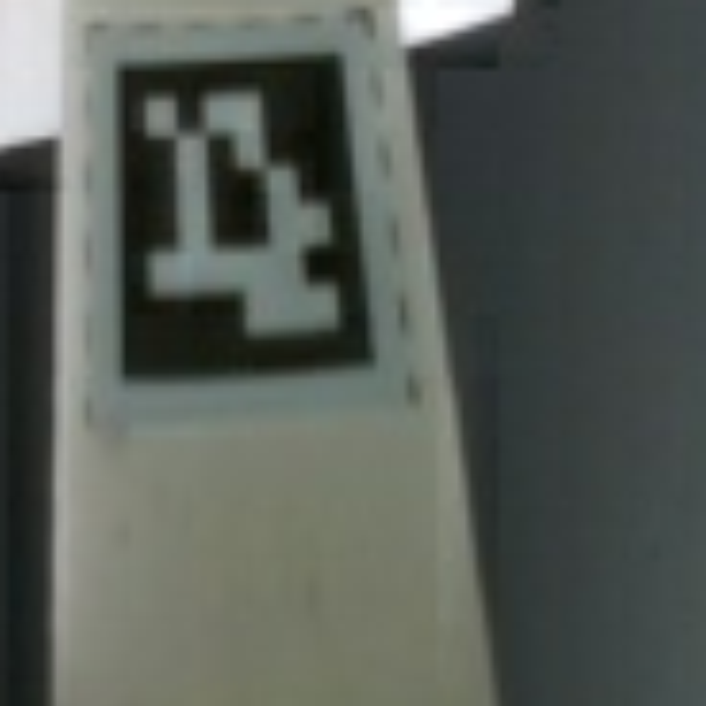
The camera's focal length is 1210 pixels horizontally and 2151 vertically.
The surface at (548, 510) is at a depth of 295 millimeters.
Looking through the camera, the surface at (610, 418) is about 285 millimeters away.
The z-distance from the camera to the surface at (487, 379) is 275 millimeters.
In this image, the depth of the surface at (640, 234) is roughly 263 millimeters.
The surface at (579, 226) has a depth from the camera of 259 millimeters.
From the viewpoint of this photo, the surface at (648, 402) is 285 millimeters away.
